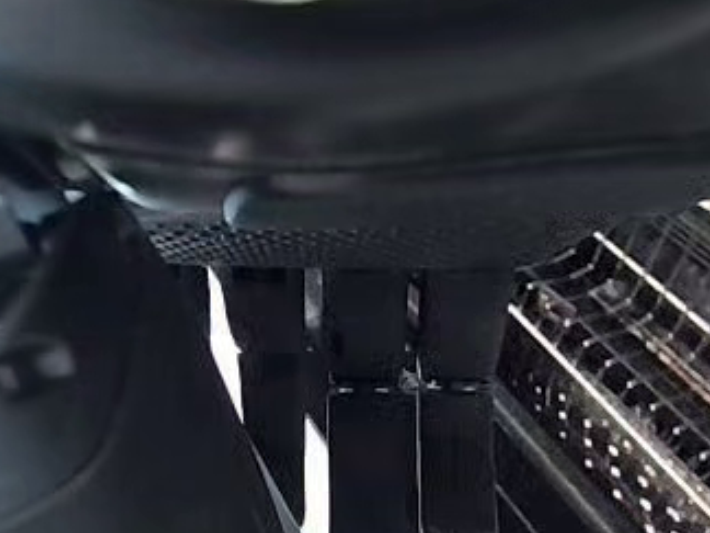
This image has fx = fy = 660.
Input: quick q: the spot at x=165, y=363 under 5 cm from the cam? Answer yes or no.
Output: No.
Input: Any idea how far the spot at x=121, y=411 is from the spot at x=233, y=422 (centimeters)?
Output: Around 1.7 cm.
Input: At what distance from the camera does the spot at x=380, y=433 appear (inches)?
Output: Around 5.7 in.
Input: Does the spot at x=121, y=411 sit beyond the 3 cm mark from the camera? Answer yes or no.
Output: Yes.
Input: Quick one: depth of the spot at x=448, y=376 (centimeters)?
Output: Around 14.5 cm.
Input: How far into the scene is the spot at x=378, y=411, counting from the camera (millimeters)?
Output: Around 145 mm.
